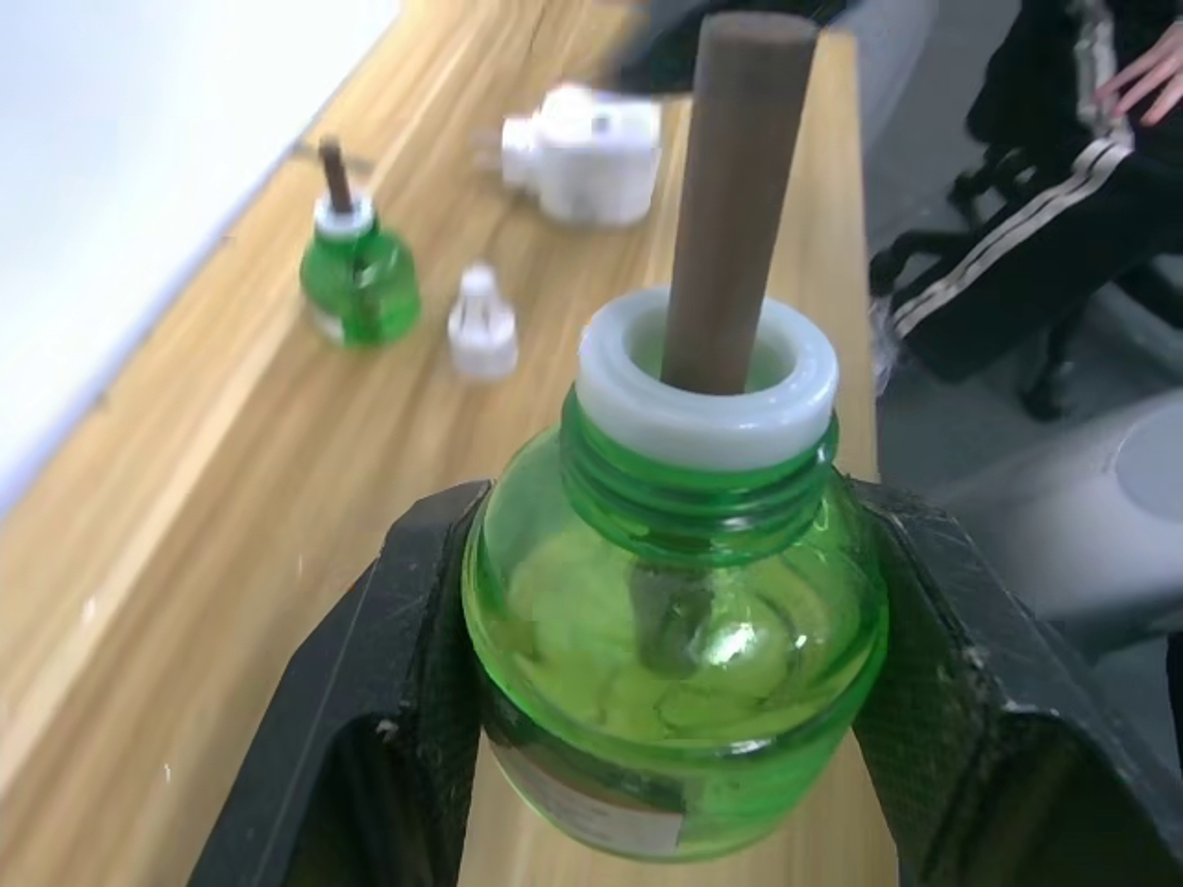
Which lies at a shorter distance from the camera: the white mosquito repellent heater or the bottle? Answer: the bottle
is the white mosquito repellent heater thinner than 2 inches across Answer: no
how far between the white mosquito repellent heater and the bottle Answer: 11.7 inches
